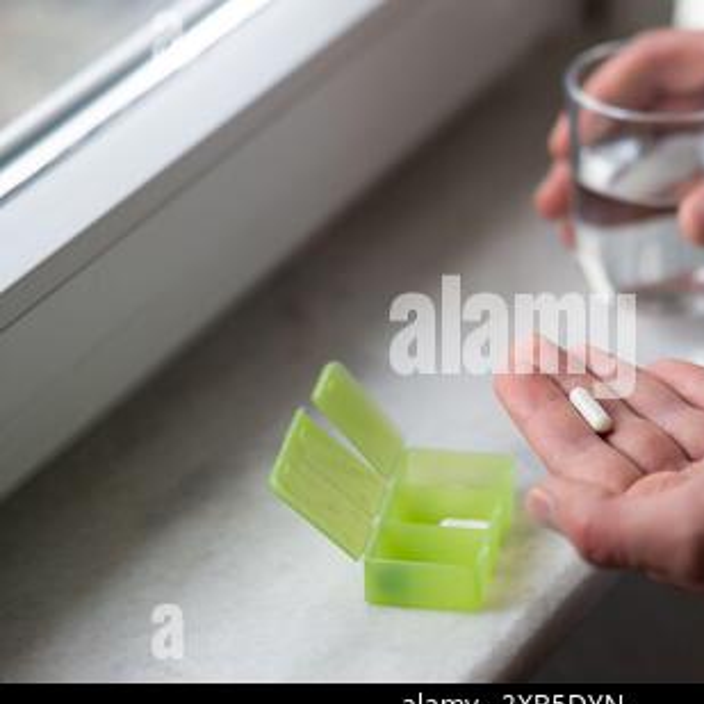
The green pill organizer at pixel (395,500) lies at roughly 0.77m from the camera.
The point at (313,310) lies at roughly 0.89m from the camera.
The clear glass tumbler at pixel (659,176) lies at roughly 0.88m from the camera.
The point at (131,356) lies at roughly 0.82m from the camera.
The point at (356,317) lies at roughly 0.88m from the camera.
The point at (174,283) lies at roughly 0.82m from the camera.
